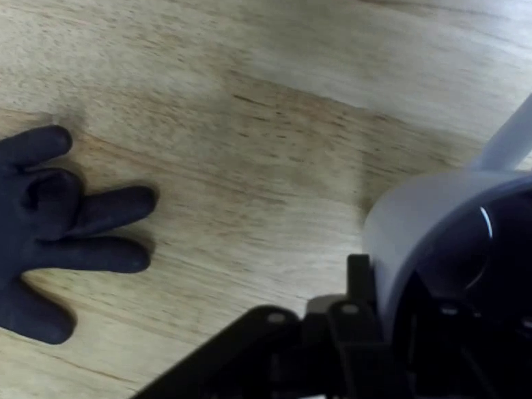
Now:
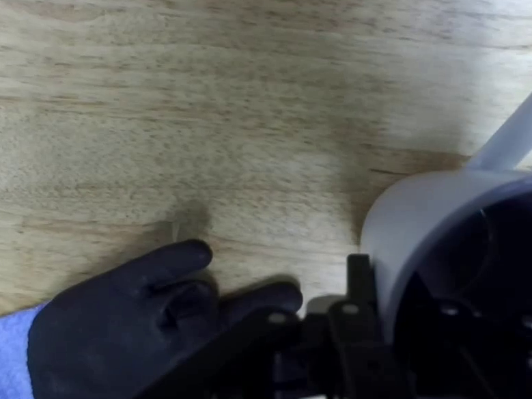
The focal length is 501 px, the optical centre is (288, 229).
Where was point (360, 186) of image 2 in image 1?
[222, 109]
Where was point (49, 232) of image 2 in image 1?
out of view
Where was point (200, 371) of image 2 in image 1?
on the gripper
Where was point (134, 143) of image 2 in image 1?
[29, 35]
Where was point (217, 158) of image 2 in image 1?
[99, 62]
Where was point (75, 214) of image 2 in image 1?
out of view
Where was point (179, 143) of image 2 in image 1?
[67, 41]
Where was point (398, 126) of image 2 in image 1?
[262, 58]
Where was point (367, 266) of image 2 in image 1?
on the gripper
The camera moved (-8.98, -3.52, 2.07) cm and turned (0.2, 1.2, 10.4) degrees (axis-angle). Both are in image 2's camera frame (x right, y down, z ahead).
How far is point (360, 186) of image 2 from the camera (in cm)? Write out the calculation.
Same point in image 1: (222, 109)
Lens distortion: small
Without the rotation = (222, 109) rotated by (-0.2, -1.2, -10.4) degrees = (191, 125)
Parallax in x = 191 - 360 = -169 px
Pixels from centre = 191 - 288 = -97 px
Depth = (focal length * move right - pixels from centre * move ahead) / parallax = (501 * (-8.98) - (-97) * 2.07) / (-169) = (-4498.98 - (-200.79)) / (-169) = -4298.19 / (-169) = 25.4 cm
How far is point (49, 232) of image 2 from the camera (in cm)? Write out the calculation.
Same point in image 1: out of view, so can't triangulate
Depth by eye: about 27.2 cm
